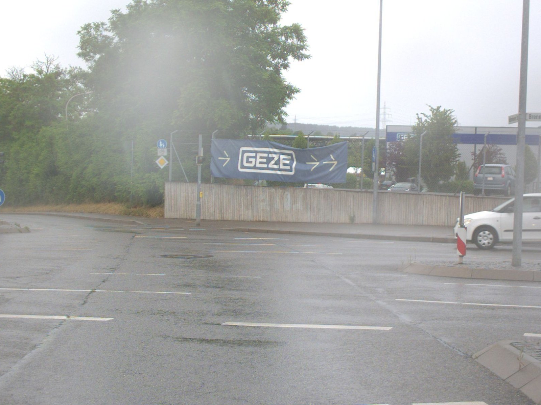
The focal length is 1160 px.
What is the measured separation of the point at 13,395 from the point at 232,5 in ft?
130

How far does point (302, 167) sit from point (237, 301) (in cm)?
2792

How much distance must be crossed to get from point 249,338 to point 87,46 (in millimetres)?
49427

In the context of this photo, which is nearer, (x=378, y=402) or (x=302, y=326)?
(x=378, y=402)

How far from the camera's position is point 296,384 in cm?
867

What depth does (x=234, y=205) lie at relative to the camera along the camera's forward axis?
4530 cm

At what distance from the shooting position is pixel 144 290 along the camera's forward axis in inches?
641

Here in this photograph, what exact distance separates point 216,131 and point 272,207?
27.8 feet

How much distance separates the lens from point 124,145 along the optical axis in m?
64.1

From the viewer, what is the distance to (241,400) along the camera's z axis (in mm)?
7997

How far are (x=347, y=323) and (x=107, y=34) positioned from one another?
159 ft

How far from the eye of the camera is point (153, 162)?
53869 millimetres

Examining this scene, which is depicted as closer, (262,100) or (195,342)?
(195,342)

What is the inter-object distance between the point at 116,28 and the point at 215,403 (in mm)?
52967

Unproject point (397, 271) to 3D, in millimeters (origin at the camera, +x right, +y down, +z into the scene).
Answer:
(2235, 1215, 20342)

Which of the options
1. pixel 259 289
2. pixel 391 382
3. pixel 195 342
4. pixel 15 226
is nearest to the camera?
pixel 391 382

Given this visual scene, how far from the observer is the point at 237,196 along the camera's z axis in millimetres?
45205

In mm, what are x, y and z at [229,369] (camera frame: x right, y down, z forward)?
(-332, 1354, 9475)

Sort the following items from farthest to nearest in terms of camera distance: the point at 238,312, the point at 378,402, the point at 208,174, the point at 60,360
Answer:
the point at 208,174 > the point at 238,312 > the point at 60,360 > the point at 378,402

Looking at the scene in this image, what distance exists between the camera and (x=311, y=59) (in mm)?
51036

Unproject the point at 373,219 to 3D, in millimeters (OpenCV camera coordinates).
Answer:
(3603, 586, 40552)

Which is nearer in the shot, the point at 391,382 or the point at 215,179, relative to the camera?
the point at 391,382

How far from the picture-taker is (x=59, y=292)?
1607cm
